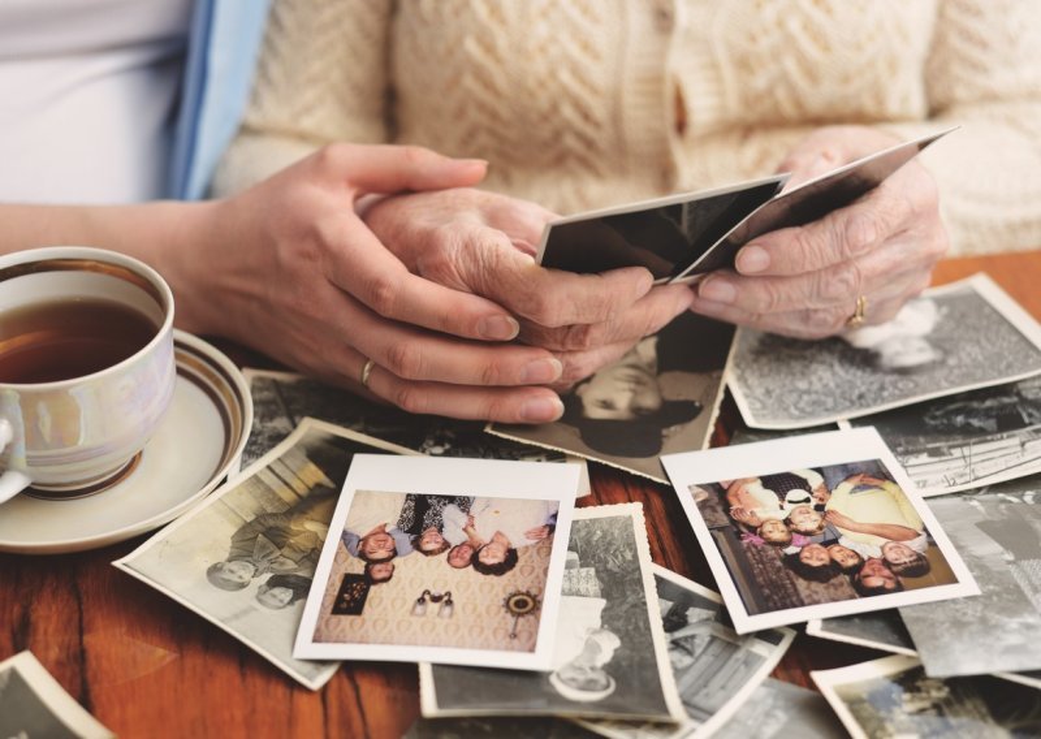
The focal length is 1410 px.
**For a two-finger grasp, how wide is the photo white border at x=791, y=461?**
7.8 cm

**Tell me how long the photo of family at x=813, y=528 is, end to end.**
10.7 cm

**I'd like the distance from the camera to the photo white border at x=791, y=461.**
53.1 cm

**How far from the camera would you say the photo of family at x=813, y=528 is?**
50.3 cm

